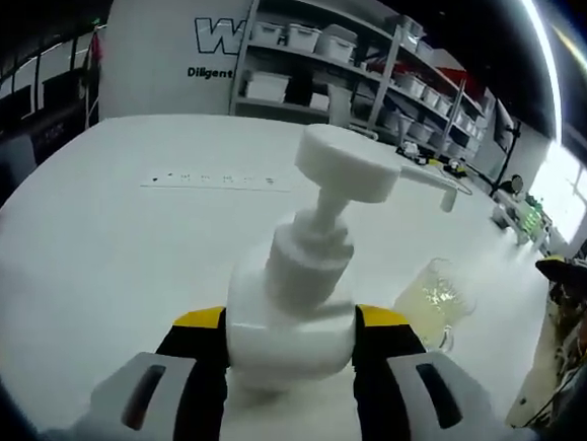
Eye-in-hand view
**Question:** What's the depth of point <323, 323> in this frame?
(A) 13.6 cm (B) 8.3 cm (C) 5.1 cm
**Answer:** B

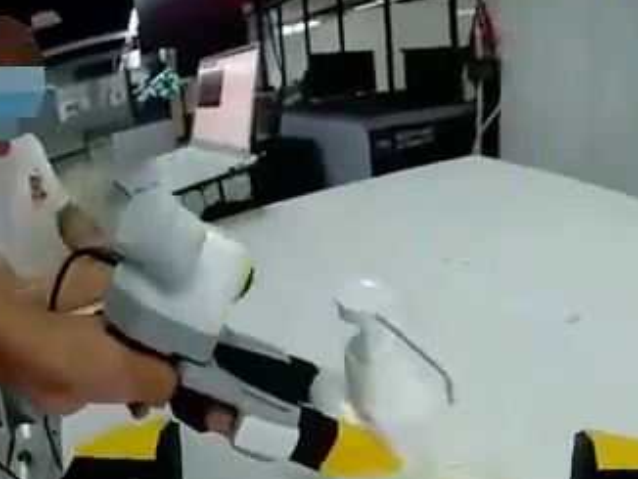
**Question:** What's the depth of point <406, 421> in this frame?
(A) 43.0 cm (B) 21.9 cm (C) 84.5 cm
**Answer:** B

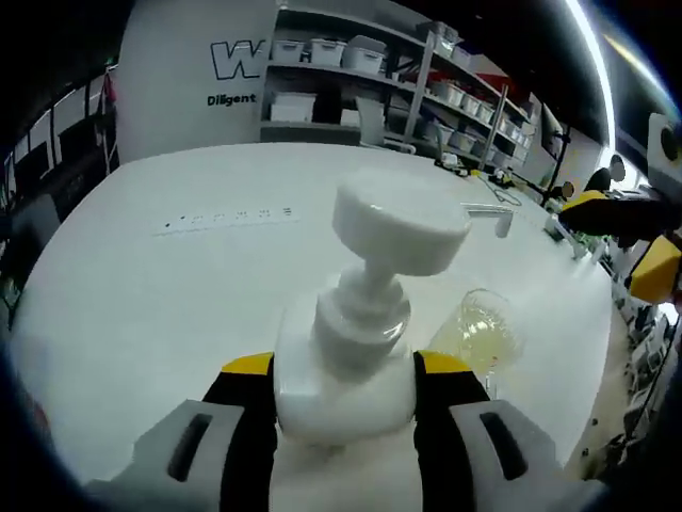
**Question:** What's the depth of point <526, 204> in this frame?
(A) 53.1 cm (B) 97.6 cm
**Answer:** B

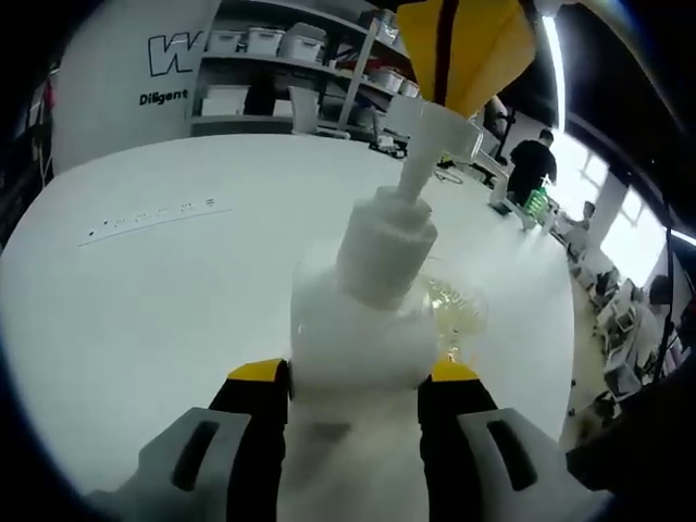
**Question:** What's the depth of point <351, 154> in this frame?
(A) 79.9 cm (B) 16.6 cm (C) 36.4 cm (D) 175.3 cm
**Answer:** A

